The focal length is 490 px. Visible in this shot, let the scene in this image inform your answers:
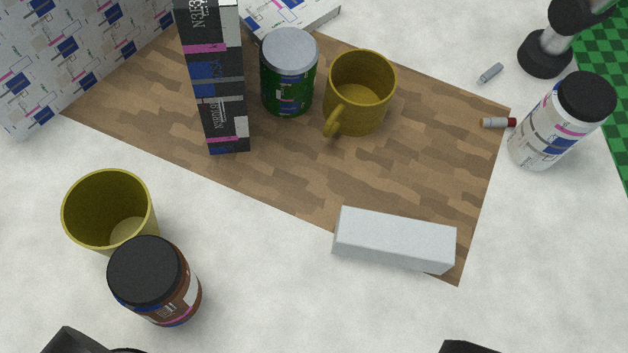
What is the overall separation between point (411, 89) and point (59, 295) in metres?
0.54

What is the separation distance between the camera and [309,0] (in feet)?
2.44

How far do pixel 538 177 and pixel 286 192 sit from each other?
35.2cm

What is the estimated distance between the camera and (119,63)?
69.3cm

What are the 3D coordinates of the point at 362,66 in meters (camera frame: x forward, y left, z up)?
(0.671, -0.067, 0.153)

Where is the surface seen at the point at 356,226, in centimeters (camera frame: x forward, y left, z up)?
(56.7, -4.9, -5.9)

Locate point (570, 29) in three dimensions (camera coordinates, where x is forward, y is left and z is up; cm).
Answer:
(65.1, -34.4, 19.8)

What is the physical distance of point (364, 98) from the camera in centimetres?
70.2

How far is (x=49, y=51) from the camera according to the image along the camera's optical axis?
580 millimetres

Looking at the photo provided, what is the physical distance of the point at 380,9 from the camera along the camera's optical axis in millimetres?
780

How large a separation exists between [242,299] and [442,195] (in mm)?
294

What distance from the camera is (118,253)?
0.45 m

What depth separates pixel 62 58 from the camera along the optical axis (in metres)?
0.60

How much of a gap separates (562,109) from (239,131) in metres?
0.39

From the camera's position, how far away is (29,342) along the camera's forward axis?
0.54m

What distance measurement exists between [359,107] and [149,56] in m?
0.32

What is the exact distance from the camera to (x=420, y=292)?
598 mm

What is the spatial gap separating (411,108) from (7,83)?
514 mm
